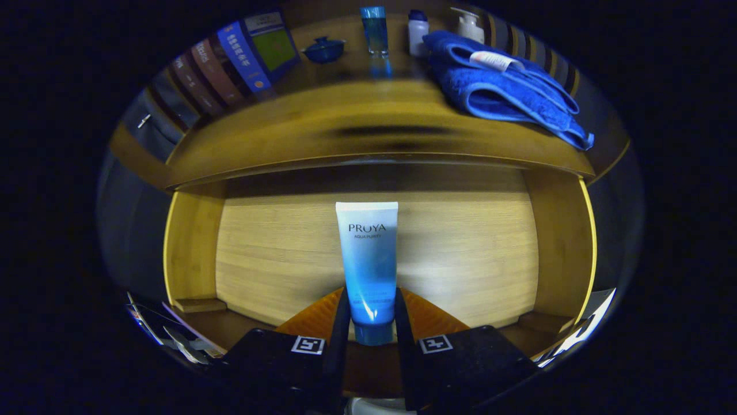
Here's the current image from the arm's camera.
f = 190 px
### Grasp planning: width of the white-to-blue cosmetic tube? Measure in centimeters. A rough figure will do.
3

